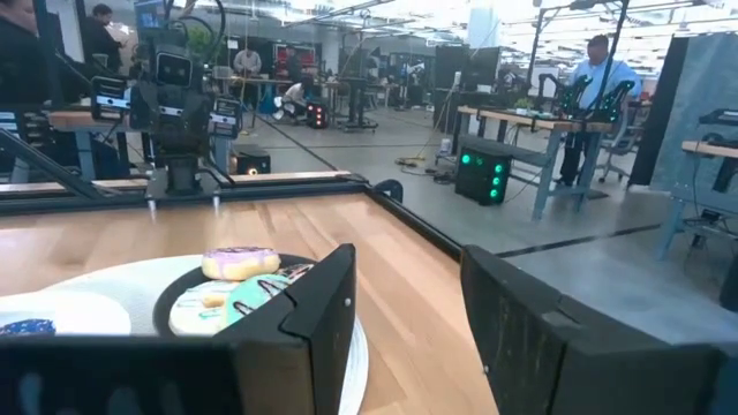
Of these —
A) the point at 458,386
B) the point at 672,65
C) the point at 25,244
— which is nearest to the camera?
the point at 458,386

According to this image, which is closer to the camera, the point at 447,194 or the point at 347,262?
the point at 347,262

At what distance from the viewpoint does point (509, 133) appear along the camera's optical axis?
3759mm

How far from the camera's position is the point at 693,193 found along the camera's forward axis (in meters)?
2.517

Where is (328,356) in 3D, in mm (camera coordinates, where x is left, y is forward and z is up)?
(8, 72, -29)

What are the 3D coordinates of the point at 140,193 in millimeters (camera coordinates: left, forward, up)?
(407, 664, 23)

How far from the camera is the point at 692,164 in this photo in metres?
2.494

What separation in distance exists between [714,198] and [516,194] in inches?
58.31

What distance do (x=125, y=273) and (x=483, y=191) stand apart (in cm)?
322.3

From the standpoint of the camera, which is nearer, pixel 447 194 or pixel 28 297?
pixel 28 297

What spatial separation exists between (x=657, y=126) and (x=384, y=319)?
4.419 meters

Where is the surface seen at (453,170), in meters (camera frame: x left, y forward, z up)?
(-0.883, 3.867, 0.373)

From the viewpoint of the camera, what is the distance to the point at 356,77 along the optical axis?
15.995ft

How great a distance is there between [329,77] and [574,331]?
5136mm

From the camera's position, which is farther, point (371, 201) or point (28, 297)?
point (371, 201)

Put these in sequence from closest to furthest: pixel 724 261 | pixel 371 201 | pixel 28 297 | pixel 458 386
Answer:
pixel 458 386 → pixel 28 297 → pixel 371 201 → pixel 724 261

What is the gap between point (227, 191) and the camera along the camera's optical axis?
71.7 centimetres

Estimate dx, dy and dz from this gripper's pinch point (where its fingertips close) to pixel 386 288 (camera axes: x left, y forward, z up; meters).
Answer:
(-0.012, 0.352, -0.083)

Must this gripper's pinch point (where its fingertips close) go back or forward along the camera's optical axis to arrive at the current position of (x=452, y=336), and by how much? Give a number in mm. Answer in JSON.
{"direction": "forward", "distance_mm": 271}

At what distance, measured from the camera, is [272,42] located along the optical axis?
15.456 ft

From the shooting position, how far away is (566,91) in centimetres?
328.8

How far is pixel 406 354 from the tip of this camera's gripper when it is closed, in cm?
26.8

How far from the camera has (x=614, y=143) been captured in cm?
403.1

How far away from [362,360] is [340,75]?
491.5 cm

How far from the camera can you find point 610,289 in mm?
2087

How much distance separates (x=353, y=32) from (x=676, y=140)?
3.695 meters

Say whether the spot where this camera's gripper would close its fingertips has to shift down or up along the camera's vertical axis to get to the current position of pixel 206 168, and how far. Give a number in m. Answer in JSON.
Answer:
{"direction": "up", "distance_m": 0.091}
